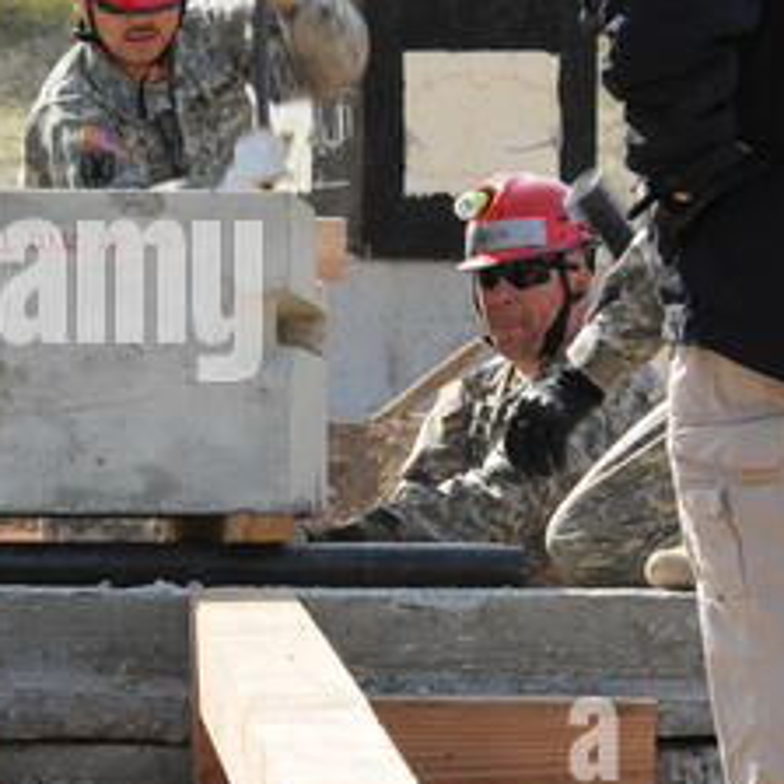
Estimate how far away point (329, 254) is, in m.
11.414
